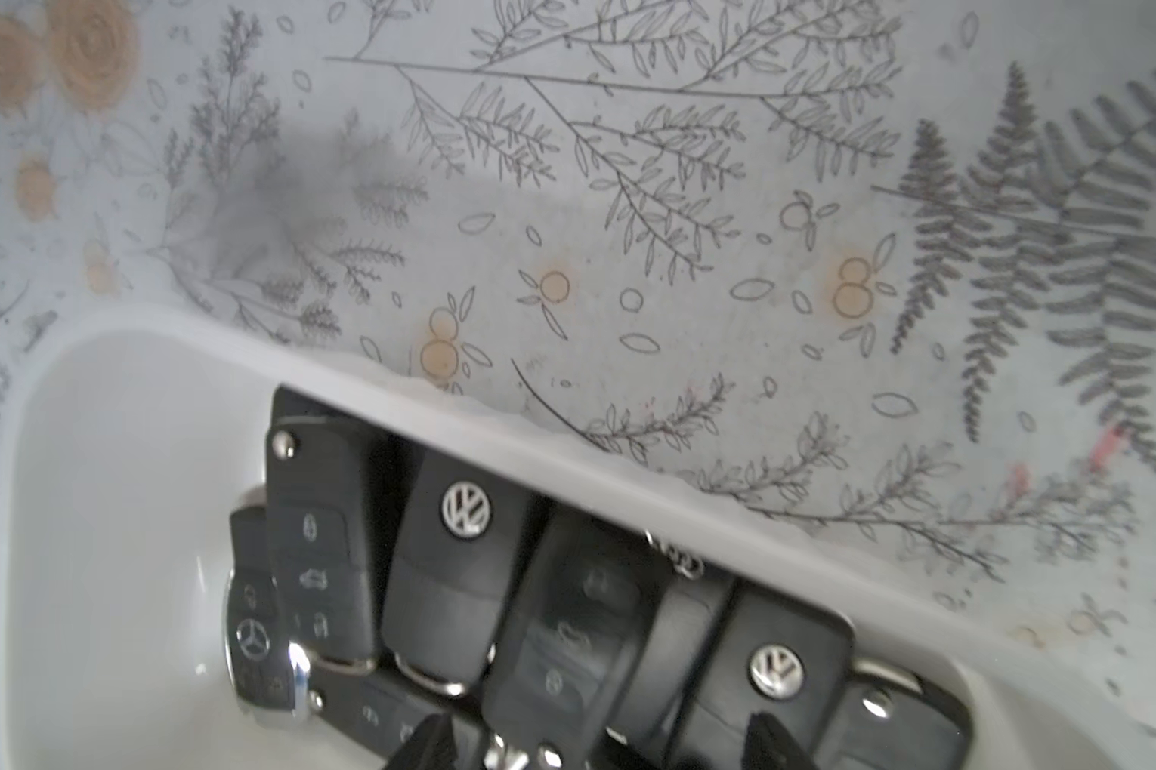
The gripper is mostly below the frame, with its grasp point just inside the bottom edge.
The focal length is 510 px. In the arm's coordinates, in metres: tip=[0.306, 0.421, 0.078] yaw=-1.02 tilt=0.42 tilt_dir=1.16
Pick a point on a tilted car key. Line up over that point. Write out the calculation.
Tilted car key: pixel (572, 642)
Spot straight below the gripper: (625, 673)
Error right in the image ~ -0.013 m
Error up in the image ~ 0.006 m
Image right, in the arm's axes = (cos(yaw), sin(yaw)) = (cos(-1.02), sin(-1.02)) = (0.523, -0.852)
Image up, in the arm's axes = (-sin(yaw), cos(yaw)) = (0.852, 0.523)
Move = error right * image right + error up * image up = -0.013 * (0.523, -0.852) + 0.006 * (0.852, 0.523) = (-0.002, 0.014) m
New position = tip + move = (0.306, 0.421) + (-0.002, 0.014) = (0.304, 0.435) m
Length of the move = sqrt((-0.002)**2 + 0.014**2) = 0.014 m
Already lined up (within 0.02 m)? 0.014 < 0.02, so yes
